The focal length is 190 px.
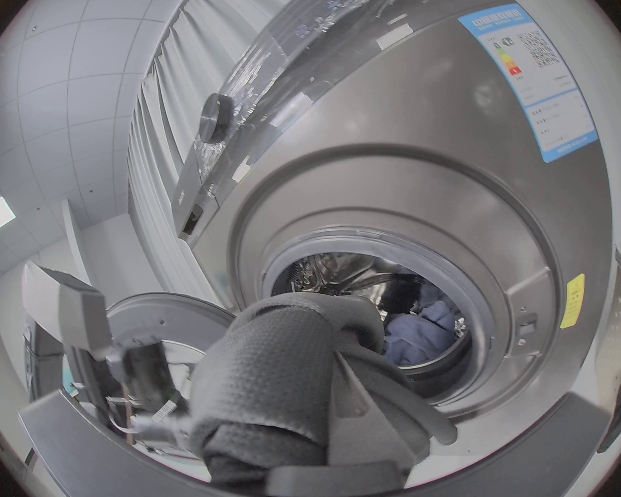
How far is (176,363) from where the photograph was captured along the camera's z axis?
26.2cm

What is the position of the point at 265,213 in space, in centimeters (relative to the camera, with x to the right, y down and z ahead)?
(-5.3, -4.2, 21.4)

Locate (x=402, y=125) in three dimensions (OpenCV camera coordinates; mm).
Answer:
(63, -85, 105)

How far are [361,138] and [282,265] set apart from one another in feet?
0.536

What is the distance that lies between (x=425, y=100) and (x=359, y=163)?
66mm

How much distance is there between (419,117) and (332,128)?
0.064m

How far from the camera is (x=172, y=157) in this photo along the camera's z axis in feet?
3.560

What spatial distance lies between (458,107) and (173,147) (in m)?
1.627

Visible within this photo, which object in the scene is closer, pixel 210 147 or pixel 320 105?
pixel 320 105

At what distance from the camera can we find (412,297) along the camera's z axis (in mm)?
520

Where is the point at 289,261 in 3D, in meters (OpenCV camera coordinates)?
(-0.025, 0.015, 0.218)

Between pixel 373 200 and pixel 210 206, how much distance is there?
23.0cm

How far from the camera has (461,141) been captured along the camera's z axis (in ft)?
0.292

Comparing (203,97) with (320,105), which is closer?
(320,105)

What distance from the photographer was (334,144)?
0.444 feet

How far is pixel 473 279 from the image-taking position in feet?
0.401

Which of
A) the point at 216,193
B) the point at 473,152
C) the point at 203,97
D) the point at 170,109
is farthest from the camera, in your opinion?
the point at 170,109

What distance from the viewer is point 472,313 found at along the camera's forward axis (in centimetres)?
12.5

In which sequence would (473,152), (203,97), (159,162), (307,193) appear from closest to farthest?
(473,152), (307,193), (203,97), (159,162)

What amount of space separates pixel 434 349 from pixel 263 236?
38.6 cm

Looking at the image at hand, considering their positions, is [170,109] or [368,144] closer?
[368,144]

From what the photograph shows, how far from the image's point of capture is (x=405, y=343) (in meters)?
0.339

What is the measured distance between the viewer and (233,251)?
28.5 cm
